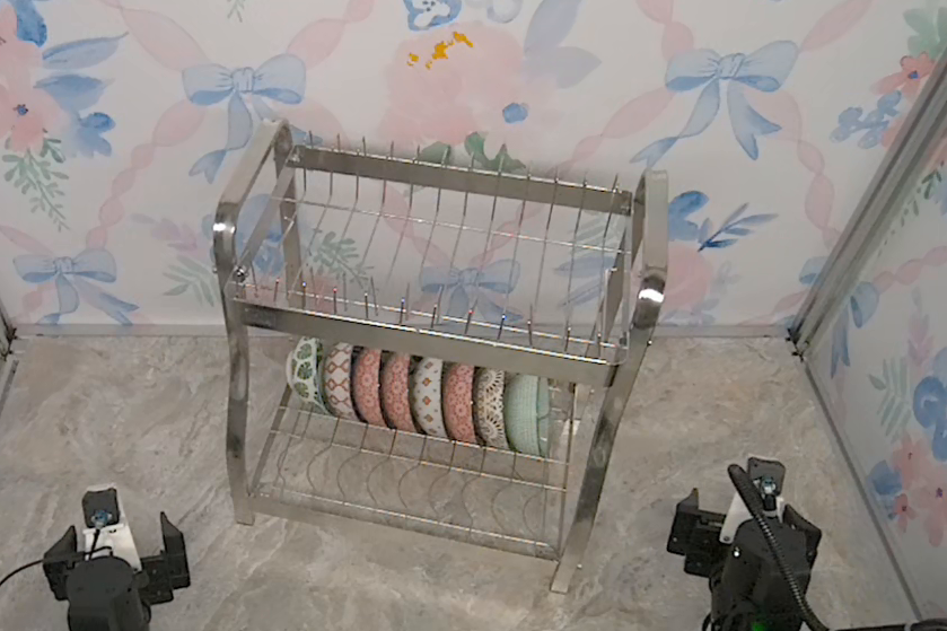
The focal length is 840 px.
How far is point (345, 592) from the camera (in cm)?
97.2
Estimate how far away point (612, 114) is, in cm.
101.5
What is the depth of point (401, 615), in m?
0.954
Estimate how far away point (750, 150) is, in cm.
104.9
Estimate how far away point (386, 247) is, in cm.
113.6
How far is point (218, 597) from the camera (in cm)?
96.4
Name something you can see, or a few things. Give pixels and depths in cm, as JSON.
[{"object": "black floral bowl", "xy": [366, 371], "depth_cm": 102.1}, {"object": "maroon patterned white bowl", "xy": [490, 382], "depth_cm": 100.7}, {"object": "green leaf pattern bowl", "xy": [305, 369], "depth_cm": 102.6}, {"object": "blue triangle pattern bowl", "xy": [340, 390], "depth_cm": 102.6}, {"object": "black floral bowl", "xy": [457, 391], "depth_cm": 100.1}]
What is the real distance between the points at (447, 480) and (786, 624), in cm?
42.9
